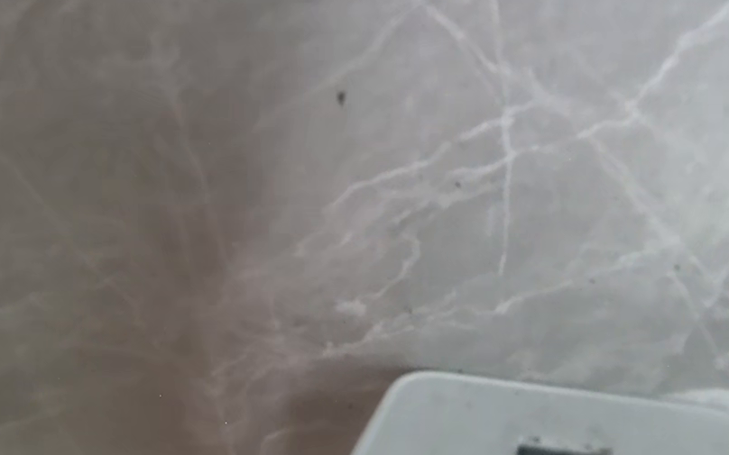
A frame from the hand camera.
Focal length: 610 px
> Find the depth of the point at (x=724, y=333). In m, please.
0.079 metres
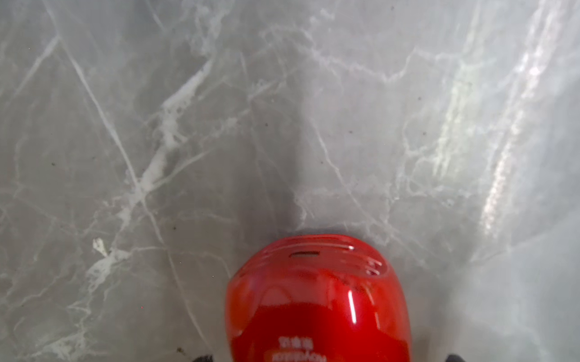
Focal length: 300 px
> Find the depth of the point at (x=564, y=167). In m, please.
0.073 metres
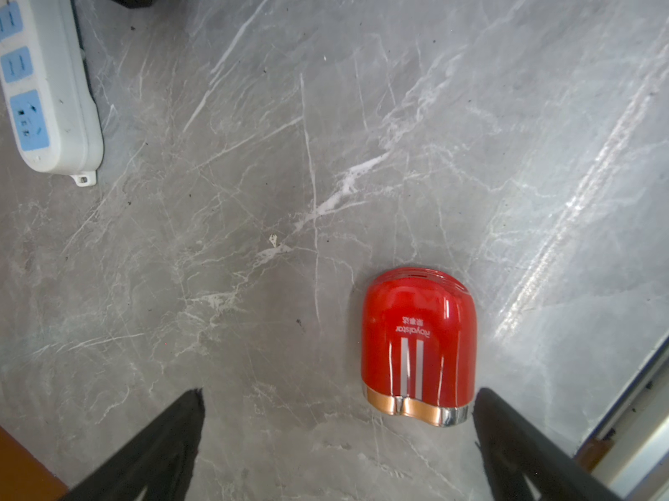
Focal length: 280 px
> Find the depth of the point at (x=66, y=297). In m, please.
0.272 metres
